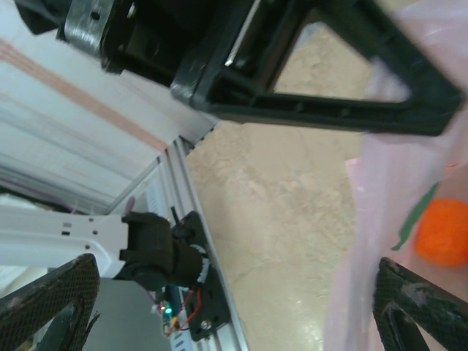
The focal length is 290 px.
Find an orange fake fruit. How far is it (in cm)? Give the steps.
Position in the image: (442, 230)
Opposite edges: (441, 199), (441, 265)
Span in pixels = 265 − 199 = 66 px
True span ≈ 5.7 cm
Distance from the camera = focal length × true span ÷ span in pixels = 290 × 5.7 ÷ 66 = 25.0 cm
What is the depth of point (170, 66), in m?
0.095
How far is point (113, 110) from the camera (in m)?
0.581
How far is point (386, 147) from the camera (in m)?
0.095
